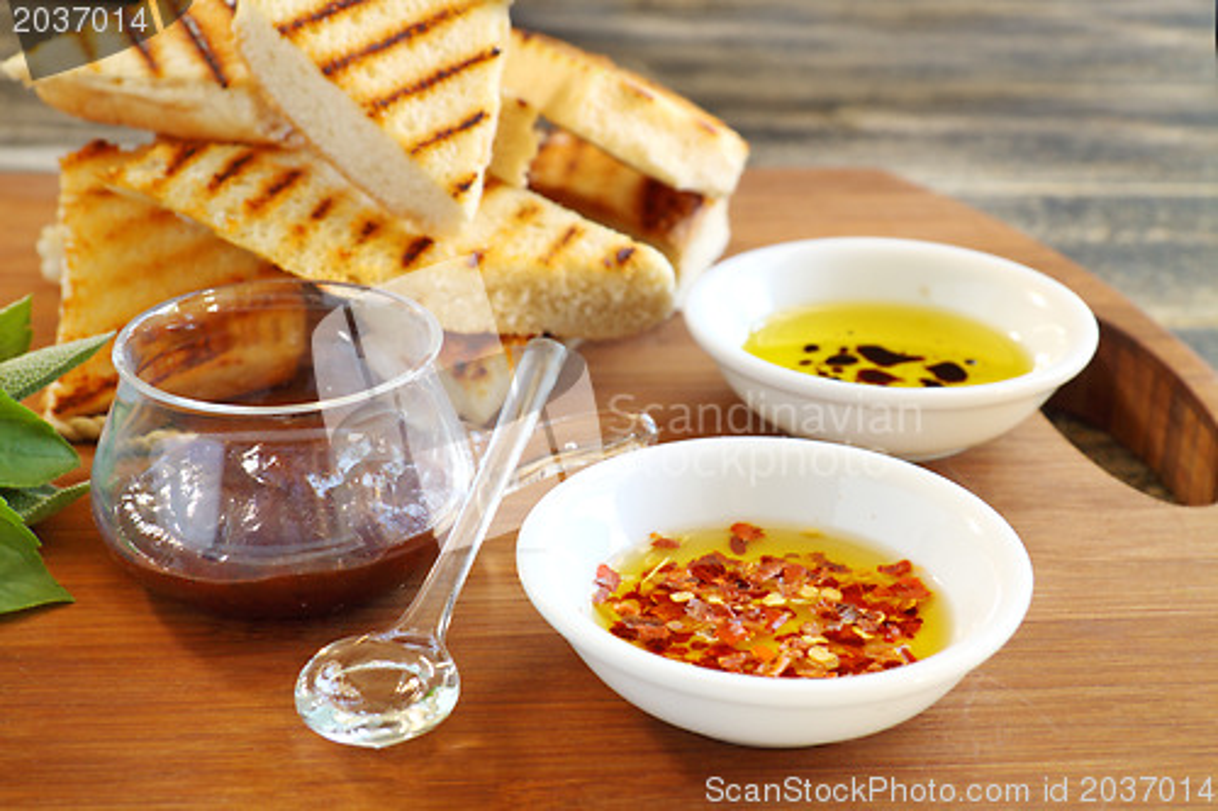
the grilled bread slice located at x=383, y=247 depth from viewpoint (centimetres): 47
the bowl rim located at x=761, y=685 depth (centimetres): 32
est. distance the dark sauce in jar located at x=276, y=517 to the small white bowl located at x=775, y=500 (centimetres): 9
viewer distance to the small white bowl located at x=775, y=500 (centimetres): 39
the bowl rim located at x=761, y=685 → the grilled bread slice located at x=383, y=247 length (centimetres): 18
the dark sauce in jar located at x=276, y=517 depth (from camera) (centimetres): 37
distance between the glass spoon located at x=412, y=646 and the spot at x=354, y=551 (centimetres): 2
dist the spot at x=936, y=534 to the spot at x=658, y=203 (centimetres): 18
